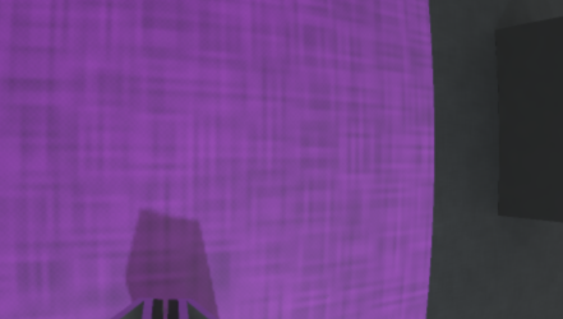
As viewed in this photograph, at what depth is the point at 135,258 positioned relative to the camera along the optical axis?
215 millimetres

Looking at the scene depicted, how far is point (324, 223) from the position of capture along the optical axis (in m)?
0.265

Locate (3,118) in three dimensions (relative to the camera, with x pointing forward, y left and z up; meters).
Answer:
(0.186, 0.107, 0.017)

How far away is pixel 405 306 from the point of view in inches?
11.69

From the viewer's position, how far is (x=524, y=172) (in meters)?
1.360

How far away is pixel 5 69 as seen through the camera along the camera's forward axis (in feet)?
0.610

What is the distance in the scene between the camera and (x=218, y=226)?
0.770ft

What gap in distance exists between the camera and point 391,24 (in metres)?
0.289

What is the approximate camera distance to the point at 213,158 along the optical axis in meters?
0.233

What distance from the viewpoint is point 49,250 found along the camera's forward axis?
0.196m
